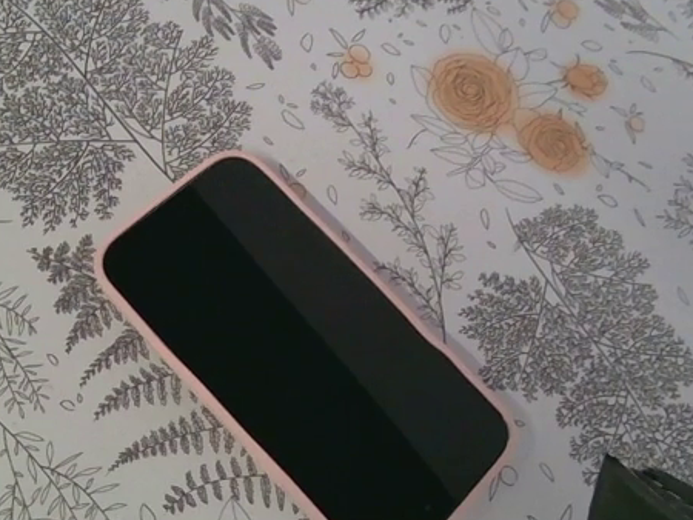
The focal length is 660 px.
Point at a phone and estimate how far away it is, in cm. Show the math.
Position in the image: (305, 356)
Opposite edges: (155, 205), (455, 510)
Apparent size = √((455 − 155)² + (510 − 205)²) = 428 px
Actual size ≈ 14.7 cm
Distance from the camera = focal length × actual size ÷ apparent size = 660 × 14.7 ÷ 428 = 22.7 cm
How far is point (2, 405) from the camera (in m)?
0.220
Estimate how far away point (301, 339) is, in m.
0.230
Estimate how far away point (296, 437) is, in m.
0.218
